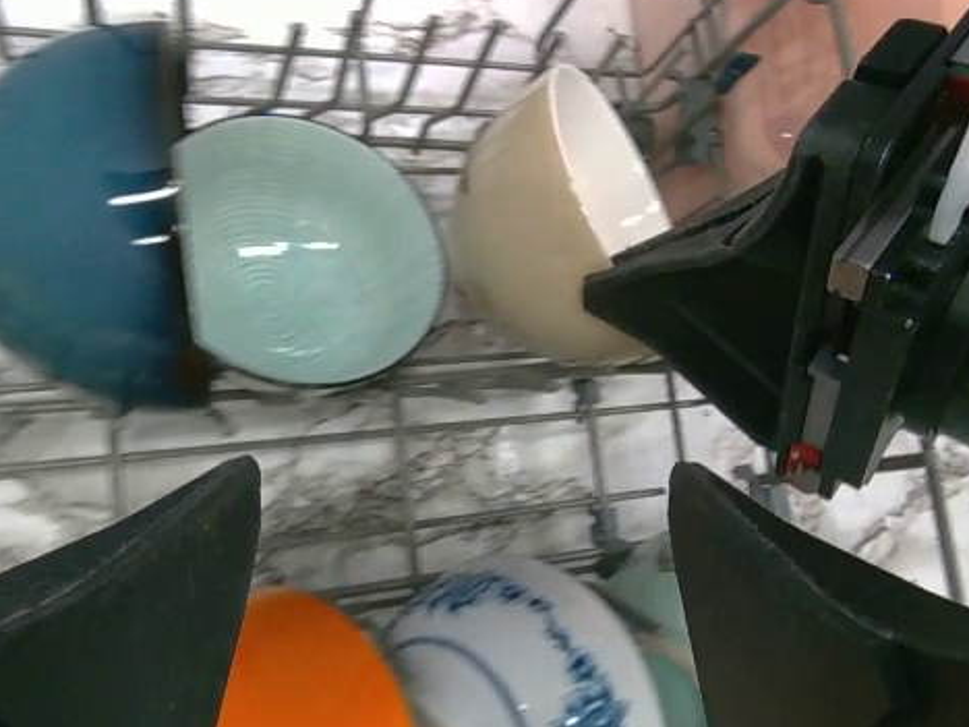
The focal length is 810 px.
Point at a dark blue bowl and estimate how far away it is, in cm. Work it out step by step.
Position in the image: (48, 185)
Endpoints: (48, 45), (76, 385)
Span in pixels = sqrt((76 - 48)**2 + (385 - 45)**2) = 341 px
True span ~ 9.5 cm
Depth = focal length * true span / span in pixels = 810 * 9.5 / 341 = 22.6 cm
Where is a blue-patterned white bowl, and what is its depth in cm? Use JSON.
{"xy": [522, 672], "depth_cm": 24.6}
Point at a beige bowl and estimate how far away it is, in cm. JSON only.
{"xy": [560, 195], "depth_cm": 26.1}
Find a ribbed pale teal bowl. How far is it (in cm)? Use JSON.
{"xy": [315, 268], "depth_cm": 34.0}
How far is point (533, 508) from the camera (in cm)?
39.0
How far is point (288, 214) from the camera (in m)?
0.333
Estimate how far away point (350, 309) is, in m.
0.338
